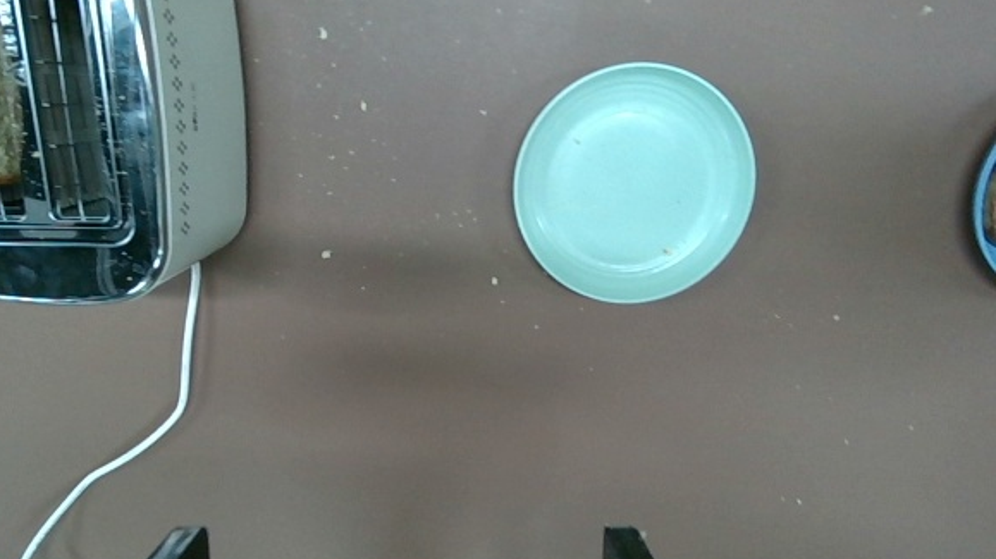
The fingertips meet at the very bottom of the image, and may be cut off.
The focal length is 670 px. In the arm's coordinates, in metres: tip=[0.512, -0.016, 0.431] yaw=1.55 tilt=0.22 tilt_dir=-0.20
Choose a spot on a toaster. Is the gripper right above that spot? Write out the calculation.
Toaster: pixel (114, 11)
Going straight down, the gripper lands at: (457, 211)
Gap right in the picture ≈ -0.184 m
Gap up in the picture ≈ 0.151 m
Picture right, in the arm's axes = (cos(yaw), sin(yaw)) = (cos(1.55), sin(1.55)) = (0.021, 1.000)
Picture up, in the arm's axes = (-sin(yaw), cos(yaw)) = (-1.000, 0.021)
Move = gap right × picture right + gap up × picture up = -0.184 × (0.021, 1.000) + 0.151 × (-1.000, 0.021) = (-0.155, -0.181) m
Goal = tip + move = (0.512, -0.016) + (-0.155, -0.181) = (0.357, -0.197) m
Distance to move = √((-0.155)² + (-0.181)²) = 0.238 m
Lined up (within 0.02 m)? 0.238 ≥ 0.02, so no
